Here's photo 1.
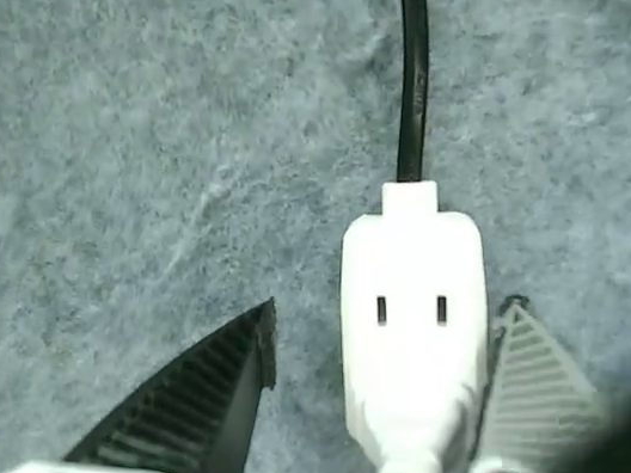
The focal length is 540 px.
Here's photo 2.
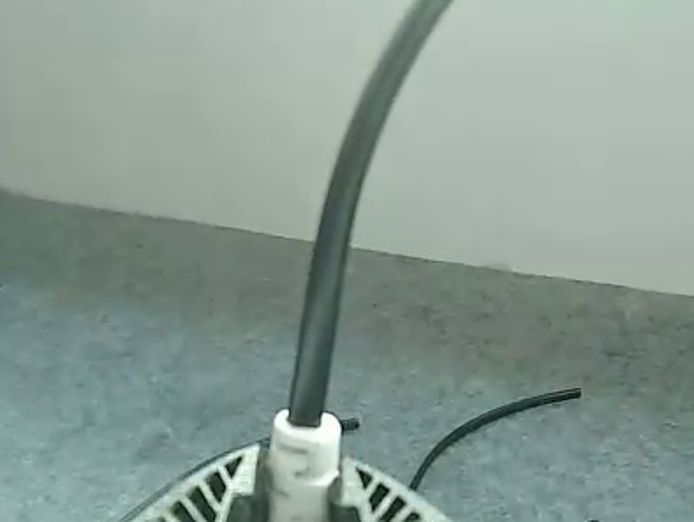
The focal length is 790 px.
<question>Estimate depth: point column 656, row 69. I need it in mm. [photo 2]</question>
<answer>406 millimeters</answer>
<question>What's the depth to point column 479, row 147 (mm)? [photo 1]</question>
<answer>123 millimeters</answer>
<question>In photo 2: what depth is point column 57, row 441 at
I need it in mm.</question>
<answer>389 millimeters</answer>
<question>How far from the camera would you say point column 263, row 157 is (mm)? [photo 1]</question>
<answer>125 millimeters</answer>
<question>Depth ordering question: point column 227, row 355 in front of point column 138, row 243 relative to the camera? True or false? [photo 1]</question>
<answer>true</answer>
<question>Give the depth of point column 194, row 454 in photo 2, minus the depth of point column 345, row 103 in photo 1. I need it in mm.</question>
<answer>249 millimeters</answer>
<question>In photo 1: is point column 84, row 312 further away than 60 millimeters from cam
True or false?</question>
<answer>true</answer>
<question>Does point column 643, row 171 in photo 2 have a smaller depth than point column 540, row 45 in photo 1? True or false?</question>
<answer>false</answer>
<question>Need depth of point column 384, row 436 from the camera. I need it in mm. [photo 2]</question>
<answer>369 millimeters</answer>
